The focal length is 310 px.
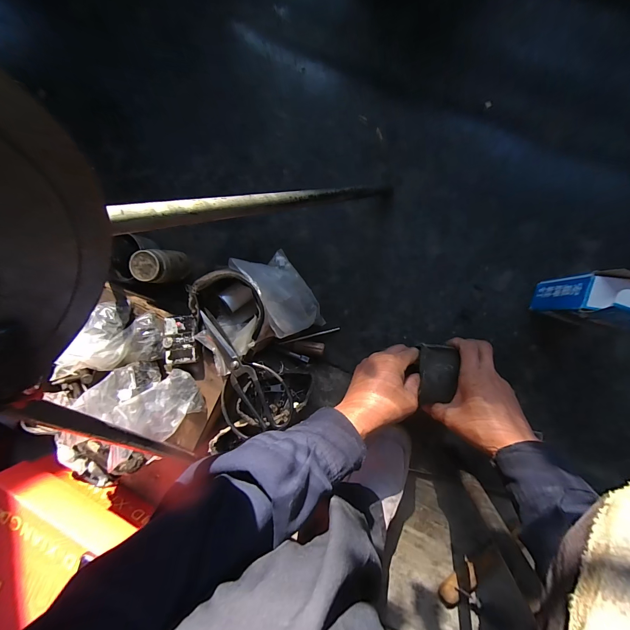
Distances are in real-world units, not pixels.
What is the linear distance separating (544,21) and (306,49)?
1.116 ft

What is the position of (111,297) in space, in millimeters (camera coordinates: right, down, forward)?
(-323, -27, 498)

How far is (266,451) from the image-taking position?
282 millimetres

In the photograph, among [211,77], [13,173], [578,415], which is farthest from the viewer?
[211,77]

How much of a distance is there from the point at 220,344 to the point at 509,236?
46.2 centimetres

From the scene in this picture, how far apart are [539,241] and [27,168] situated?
1.890ft

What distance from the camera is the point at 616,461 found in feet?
1.457

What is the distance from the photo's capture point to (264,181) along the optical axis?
0.511 meters

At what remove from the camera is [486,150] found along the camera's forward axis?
47.0 cm

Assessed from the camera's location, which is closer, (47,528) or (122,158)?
(47,528)

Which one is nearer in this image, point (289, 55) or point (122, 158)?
point (289, 55)

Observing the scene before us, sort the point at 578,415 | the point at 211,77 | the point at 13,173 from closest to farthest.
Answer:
the point at 13,173
the point at 578,415
the point at 211,77

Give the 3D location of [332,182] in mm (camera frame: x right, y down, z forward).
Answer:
(28, -211, 502)

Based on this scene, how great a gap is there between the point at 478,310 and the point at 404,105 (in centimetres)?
33.1

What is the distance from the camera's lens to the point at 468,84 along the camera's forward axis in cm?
47.0

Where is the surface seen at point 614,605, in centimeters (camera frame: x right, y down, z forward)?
(11.9, 11.6, 12.5)

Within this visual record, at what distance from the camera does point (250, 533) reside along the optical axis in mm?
242

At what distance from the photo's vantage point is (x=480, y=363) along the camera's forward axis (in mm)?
404

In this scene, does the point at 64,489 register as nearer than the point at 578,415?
No

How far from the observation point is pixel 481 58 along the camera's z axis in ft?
1.515

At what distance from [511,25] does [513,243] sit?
307 millimetres

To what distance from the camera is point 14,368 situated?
5.91 inches

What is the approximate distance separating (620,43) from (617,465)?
58.4cm
